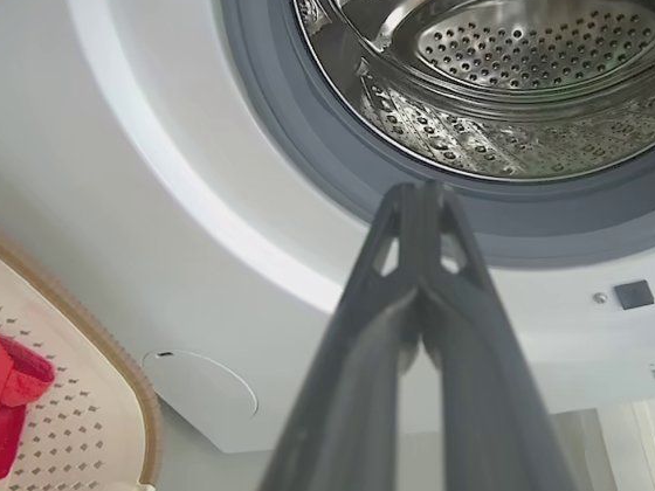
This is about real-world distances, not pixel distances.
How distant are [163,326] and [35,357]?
0.310 ft

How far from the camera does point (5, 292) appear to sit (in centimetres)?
42.3

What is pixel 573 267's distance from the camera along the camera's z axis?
0.380m

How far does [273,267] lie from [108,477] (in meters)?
0.187

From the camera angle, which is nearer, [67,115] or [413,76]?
[67,115]

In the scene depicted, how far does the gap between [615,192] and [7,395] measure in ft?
1.439

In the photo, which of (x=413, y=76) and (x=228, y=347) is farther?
(x=413, y=76)

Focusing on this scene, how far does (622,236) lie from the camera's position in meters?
0.347

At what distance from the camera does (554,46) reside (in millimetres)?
652

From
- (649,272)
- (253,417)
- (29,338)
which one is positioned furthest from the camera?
(253,417)

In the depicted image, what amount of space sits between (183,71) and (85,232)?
16.4 cm

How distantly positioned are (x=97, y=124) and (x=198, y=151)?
6.2 centimetres

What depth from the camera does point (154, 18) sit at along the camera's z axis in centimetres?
34.7

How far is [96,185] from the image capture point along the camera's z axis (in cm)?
42.7

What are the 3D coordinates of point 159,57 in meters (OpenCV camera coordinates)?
(-0.103, -0.116, 0.364)

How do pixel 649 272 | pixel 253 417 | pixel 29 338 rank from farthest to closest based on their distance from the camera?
pixel 253 417, pixel 29 338, pixel 649 272

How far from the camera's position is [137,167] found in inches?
15.89

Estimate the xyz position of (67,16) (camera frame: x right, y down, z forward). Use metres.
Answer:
(-0.148, -0.130, 0.340)

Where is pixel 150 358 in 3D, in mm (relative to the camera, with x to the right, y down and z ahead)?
(-155, 99, 565)

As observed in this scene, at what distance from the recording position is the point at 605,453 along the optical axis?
68.73 inches

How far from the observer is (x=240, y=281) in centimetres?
45.2

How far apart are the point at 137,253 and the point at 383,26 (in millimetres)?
419
